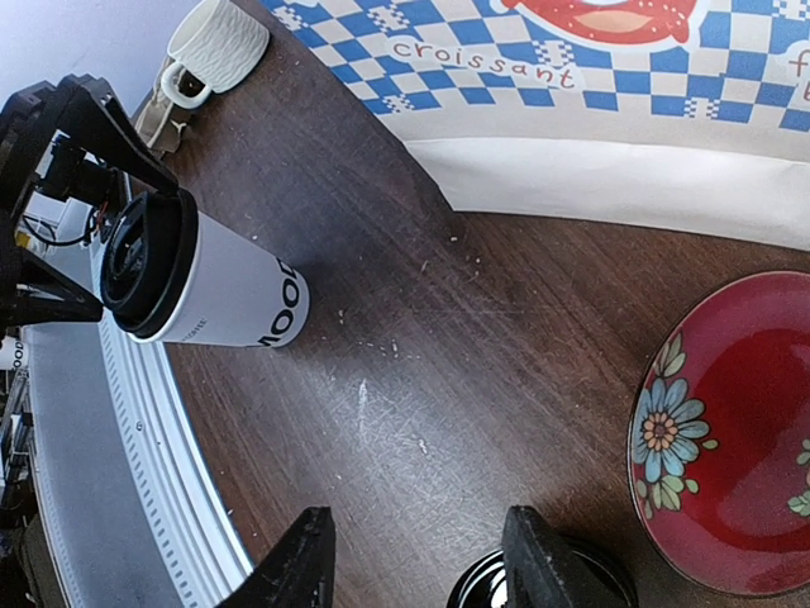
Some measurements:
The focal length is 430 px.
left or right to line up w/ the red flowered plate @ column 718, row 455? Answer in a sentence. To grasp the red flowered plate @ column 718, row 455, the jaws have to slide right.
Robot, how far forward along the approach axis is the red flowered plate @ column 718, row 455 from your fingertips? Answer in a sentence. The remaining forward travel before the fingers are even with the red flowered plate @ column 718, row 455 is 0.055 m.
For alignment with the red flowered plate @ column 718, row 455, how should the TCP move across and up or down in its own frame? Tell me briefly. Shift 0.145 m to the right and 0.045 m down.
